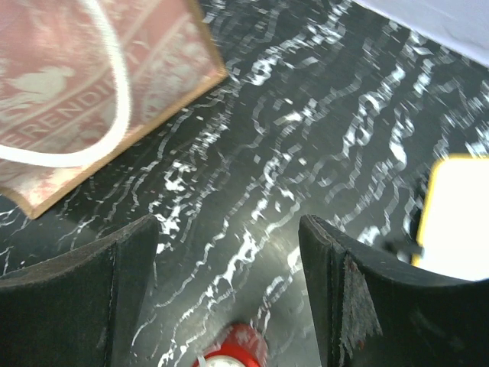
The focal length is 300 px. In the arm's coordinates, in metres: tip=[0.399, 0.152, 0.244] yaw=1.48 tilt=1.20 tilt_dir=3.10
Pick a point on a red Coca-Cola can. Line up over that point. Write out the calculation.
Red Coca-Cola can: pixel (240, 347)
Going straight down, the gripper lands at: (257, 258)
Offset right in the picture ≈ -0.011 m
Offset up in the picture ≈ -0.081 m
Picture right, in the arm's axes = (cos(yaw), sin(yaw)) = (cos(1.48), sin(1.48)) = (0.091, 0.996)
Picture up, in the arm's axes = (-sin(yaw), cos(yaw)) = (-0.996, 0.091)
Move = offset right × picture right + offset up × picture up = -0.011 × (0.091, 0.996) + (-0.081) × (-0.996, 0.091) = (0.080, -0.018) m
Goal = tip + move = (0.399, 0.152) + (0.080, -0.018) = (0.479, 0.134) m
Distance to move = √(0.080² + (-0.018)²) = 0.082 m
Already lined up (within 0.02 m)? 0.082 ≥ 0.02, so no
